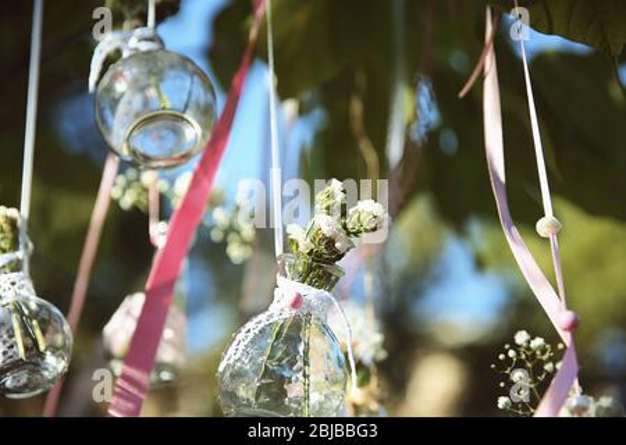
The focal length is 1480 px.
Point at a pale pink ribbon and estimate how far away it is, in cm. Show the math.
Location: (514, 234)
Edge pixels: (488, 9), (558, 412)
Apparent size = sqrt((558 - 488)^2 + (412 - 9)^2) = 409 px
Real size: about 25.3 cm
Distance = focal length * real size / apparent size = 1480 * 25.3 / 409 = 91.6 cm
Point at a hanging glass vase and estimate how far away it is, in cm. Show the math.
Location: (288, 351)
Edge pixels: (263, 416), (320, 263)
Apparent size = sqrt((320 - 263)^2 + (416 - 263)^2) = 163 px
Real size: about 10.0 cm
Distance = focal length * real size / apparent size = 1480 * 10.0 / 163 = 90.8 cm
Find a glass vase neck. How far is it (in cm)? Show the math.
Location: (309, 271)
Edge pixels: (278, 263), (340, 278)
Apparent size = sqrt((340 - 278)^2 + (278 - 263)^2) = 64 px
Real size: about 4.0 cm
Distance = focal length * real size / apparent size = 1480 * 4.0 / 64 = 92.5 cm
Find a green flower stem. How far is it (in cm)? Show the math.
Location: (306, 365)
Edge pixels: (306, 416), (308, 313)
Apparent size = sqrt((308 - 306)^2 + (416 - 313)^2) = 103 px
Real size: about 6.2 cm
Distance = focal length * real size / apparent size = 1480 * 6.2 / 103 = 89.1 cm
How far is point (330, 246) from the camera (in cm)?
92.0
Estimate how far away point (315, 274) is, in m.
0.932
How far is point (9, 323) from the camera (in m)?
0.949
